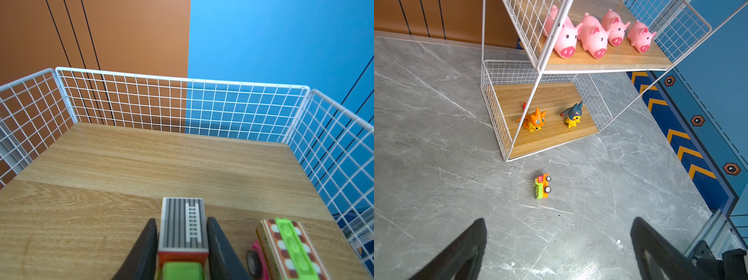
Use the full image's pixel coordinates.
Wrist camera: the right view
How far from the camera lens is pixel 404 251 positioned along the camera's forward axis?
0.761ft

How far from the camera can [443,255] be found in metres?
0.067

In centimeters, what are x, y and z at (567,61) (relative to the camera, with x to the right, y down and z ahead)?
(0.7, -8.1, 17.2)

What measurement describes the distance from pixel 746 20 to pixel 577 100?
60.3cm

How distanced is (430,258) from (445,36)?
49.6 cm

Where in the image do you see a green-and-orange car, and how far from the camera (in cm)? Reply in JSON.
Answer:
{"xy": [543, 185], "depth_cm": 33.4}

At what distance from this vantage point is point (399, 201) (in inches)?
9.86

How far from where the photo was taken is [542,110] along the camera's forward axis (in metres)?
0.435

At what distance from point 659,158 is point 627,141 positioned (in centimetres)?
16.0

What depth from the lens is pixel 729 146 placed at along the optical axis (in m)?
0.579

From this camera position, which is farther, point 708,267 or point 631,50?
point 708,267

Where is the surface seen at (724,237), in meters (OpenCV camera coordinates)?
(0.579, 0.323, 0.564)

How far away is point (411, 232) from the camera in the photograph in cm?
24.2

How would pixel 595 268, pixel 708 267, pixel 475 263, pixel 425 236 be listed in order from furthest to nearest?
pixel 708 267 > pixel 595 268 > pixel 425 236 > pixel 475 263

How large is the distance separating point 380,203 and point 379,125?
13.0cm

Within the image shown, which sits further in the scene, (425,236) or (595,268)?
(595,268)

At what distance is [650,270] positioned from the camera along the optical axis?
80 millimetres

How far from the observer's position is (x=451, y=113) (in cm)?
34.2
